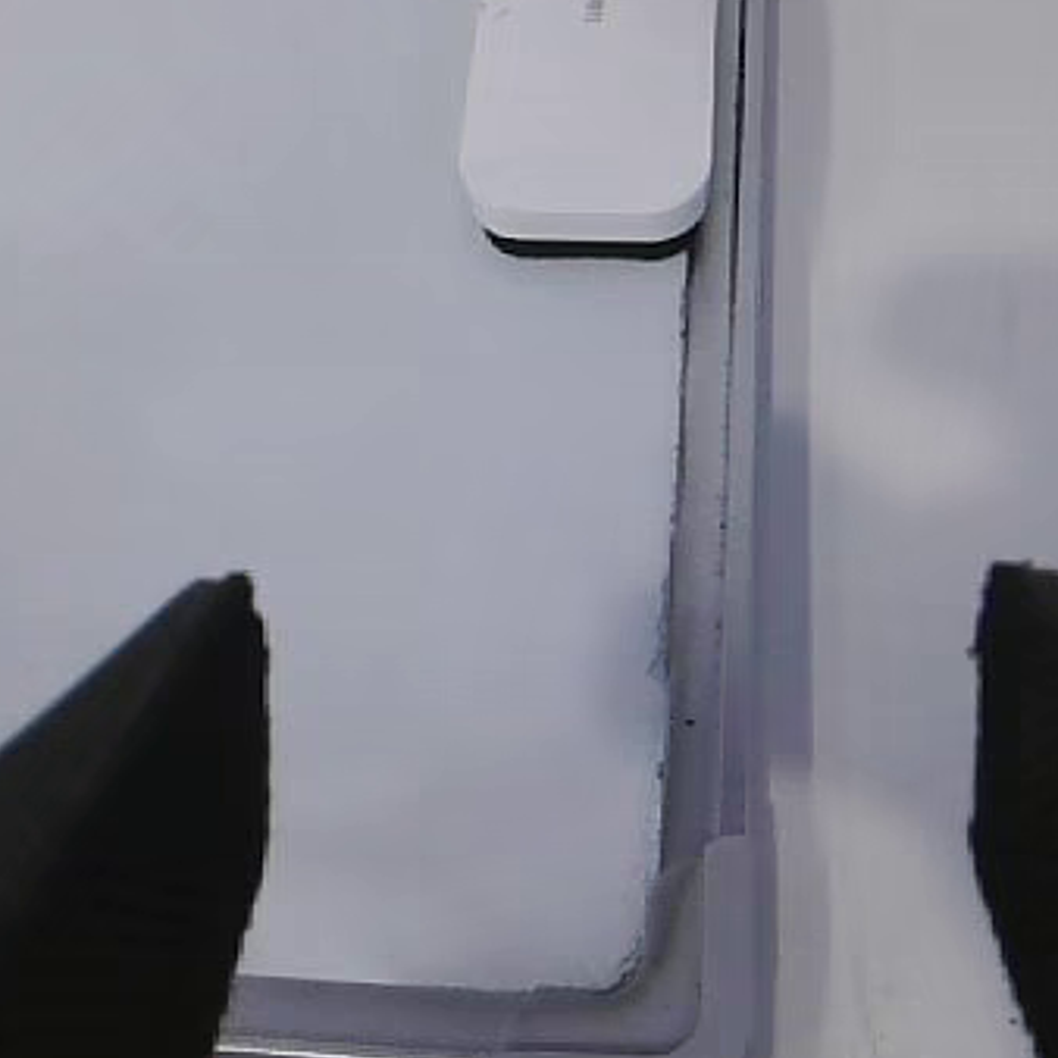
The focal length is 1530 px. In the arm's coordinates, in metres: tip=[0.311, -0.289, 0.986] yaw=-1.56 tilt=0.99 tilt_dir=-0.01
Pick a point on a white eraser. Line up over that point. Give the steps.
White eraser: pixel (596, 35)
Going straight down, the gripper lands at: (567, 1039)
Error right in the image ~ 0.007 m
Error up in the image ~ 0.234 m
Image right, in the arm's axes = (cos(yaw), sin(yaw)) = (cos(-1.56), sin(-1.56)) = (0.011, -1.000)
Image up, in the arm's axes = (-sin(yaw), cos(yaw)) = (1.000, 0.011)
Move = error right * image right + error up * image up = 0.007 * (0.011, -1.000) + 0.234 * (1.000, 0.011) = (0.234, -0.004) m
New position = tip + move = (0.311, -0.289) + (0.234, -0.004) = (0.545, -0.293) m
Length of the move = sqrt(0.234**2 + (-0.004)**2) = 0.234 m
Already lined up (within 0.02 m)? 0.234 >= 0.02, so no
